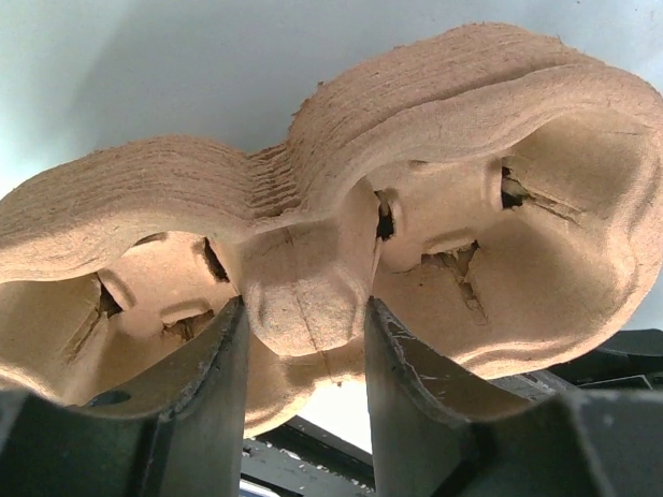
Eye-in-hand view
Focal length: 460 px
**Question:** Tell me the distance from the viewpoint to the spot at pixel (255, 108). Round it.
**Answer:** Roughly 7 in.

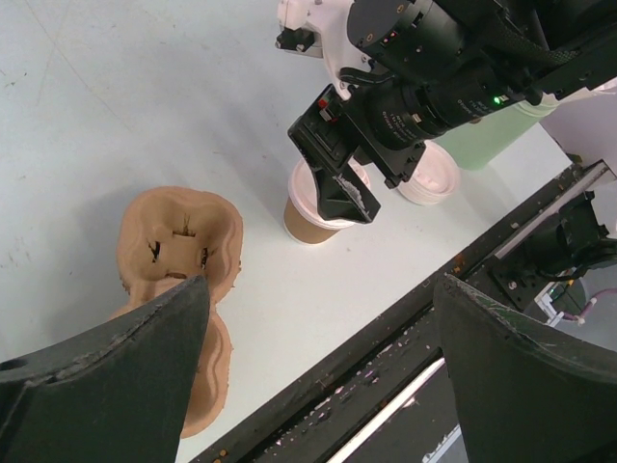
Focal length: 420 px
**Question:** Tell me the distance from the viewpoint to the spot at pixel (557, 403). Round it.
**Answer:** Roughly 3 in.

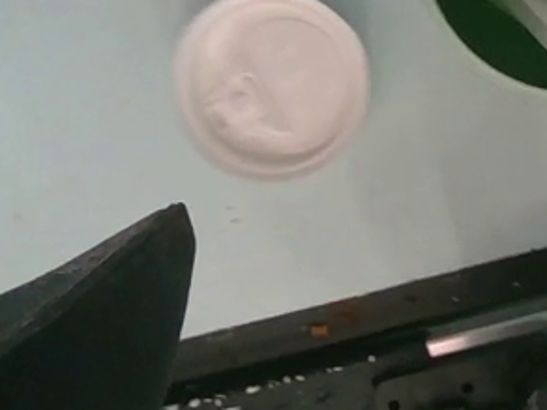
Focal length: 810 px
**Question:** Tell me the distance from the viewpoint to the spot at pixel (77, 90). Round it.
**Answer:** Roughly 18 in.

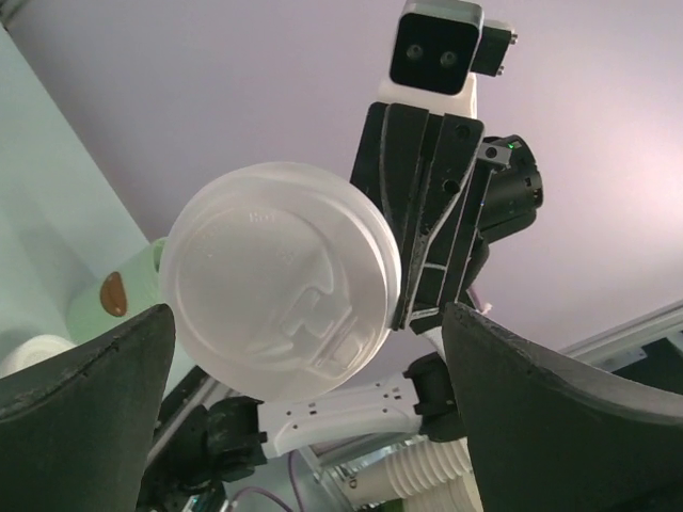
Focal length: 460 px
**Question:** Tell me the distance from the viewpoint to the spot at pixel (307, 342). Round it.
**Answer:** Roughly 6 in.

